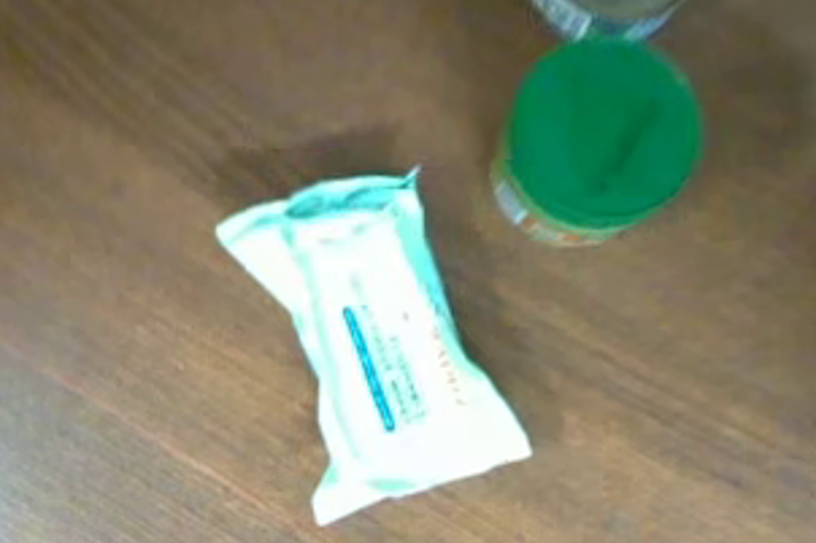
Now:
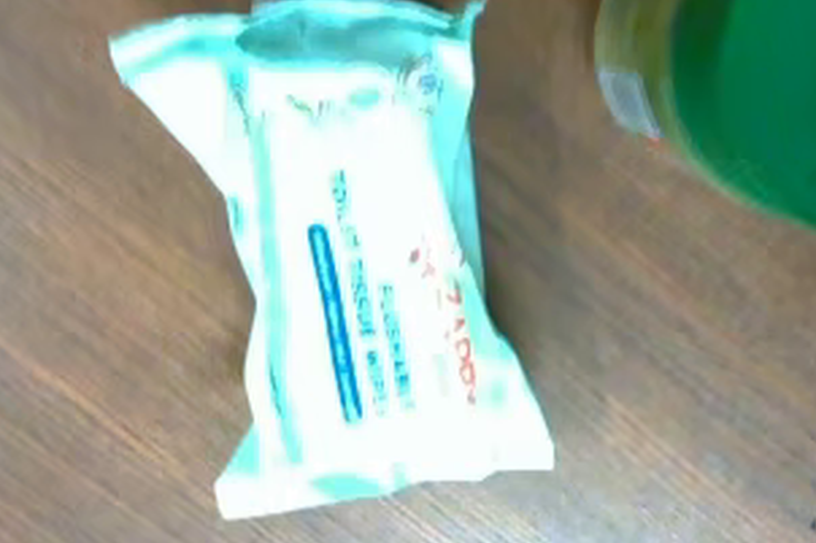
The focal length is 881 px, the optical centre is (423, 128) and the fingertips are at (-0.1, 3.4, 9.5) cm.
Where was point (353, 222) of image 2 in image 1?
[367, 302]
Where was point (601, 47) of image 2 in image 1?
[493, 180]
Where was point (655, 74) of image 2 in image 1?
[507, 170]
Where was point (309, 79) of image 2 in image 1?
[328, 225]
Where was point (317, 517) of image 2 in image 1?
[383, 534]
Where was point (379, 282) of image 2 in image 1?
[389, 335]
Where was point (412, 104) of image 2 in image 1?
[387, 226]
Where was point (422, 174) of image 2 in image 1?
[402, 267]
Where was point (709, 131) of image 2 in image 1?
[531, 187]
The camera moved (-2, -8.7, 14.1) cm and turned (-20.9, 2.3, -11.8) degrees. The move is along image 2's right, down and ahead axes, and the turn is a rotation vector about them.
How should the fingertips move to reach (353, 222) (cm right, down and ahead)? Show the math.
Same point in image 1: (367, 302)
Lens distortion: small
With the camera's turn undone = (367, 302) rotated by (20.9, -2.3, 11.8) degrees = (330, -40)
Disparity in y = -40 - 222 = -262 px
Pixels from centre = -40 - 128 = -168 px
Depth = (focal length * move down - pixels from centre * move ahead) / disparity = (881 * (-8.7) - (-168) * 14.1) / (-262) = (-7664.7 - (-2368.8)) / (-262) = -5295.9 / (-262) = 20.2 cm
Right of the camera = (x - centre x) * depth / focal length = (353 - 423) * 20.2 / 881 = -1.6 cm
Down from the camera = (y - centre y) * depth / focal length = (222 - 128) * 20.2 / 881 = 2.2 cm
From the fingertips = (right, down, depth) - fingertips = (-1.6, 2.2, 20.2) - (-0.1, 3.4, 9.5) = (-1.5, -1.2, 10.7) cm
Between the fingers? no
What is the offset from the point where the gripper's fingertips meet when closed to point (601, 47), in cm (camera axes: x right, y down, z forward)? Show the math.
Same point in image 1: (493, 180)
Lens distortion: small
With the camera's turn undone = (493, 180) rotated by (20.9, -2.3, 11.8) degrees = (481, -137)
Disparity in y = -137 - 47 = -184 px
Pixels from centre = -137 - 128 = -265 px
Depth = (focal length * move down - pixels from centre * move ahead) / disparity = (881 * (-8.7) - (-265) * 14.1) / (-184) = (-7664.7 - (-3736.5)) / (-184) = -3928.2 / (-184) = 21.3 cm
Right of the camera = (x - centre x) * depth / focal length = (601 - 423) * 21.3 / 881 = 4.3 cm
Down from the camera = (y - centre y) * depth / focal length = (47 - 128) * 21.3 / 881 = -2.0 cm
From the fingertips = (right, down, depth) - fingertips = (4.3, -2.0, 21.3) - (-0.1, 3.4, 9.5) = (4.4, -5.4, 11.8) cm
Between the fingers? no
